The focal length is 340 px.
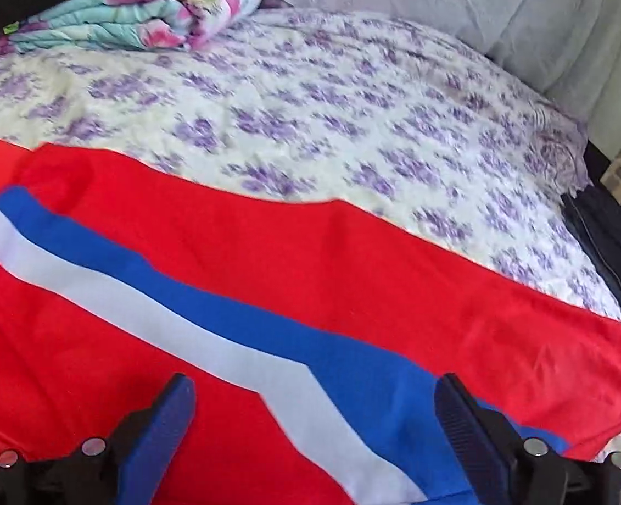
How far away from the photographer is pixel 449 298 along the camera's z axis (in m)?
0.207

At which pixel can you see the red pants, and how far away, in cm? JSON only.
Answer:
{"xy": [221, 279], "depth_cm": 15.4}

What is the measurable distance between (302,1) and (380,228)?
0.740 metres

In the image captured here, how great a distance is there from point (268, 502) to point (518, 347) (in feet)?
0.626

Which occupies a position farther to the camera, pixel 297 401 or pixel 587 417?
pixel 587 417

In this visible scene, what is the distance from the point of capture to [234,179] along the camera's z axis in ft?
0.769

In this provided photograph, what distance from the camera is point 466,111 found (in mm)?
637

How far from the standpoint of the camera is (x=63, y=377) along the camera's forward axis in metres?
0.089

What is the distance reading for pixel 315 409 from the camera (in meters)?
0.129

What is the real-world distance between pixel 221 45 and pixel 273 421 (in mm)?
520

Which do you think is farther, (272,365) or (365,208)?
(365,208)

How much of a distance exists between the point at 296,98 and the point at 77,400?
1.264 feet

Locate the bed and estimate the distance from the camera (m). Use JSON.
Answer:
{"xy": [319, 109], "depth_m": 0.384}

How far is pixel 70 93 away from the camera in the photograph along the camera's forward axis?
232 mm

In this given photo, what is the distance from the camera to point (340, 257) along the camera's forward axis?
0.194 m

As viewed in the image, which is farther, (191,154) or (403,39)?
(403,39)

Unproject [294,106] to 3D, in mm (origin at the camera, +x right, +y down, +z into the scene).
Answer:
(-19, -166, 359)

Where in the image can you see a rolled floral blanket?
[144, 10]

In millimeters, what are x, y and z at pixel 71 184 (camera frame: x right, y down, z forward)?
(-111, -35, 127)

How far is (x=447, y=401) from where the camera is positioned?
95mm
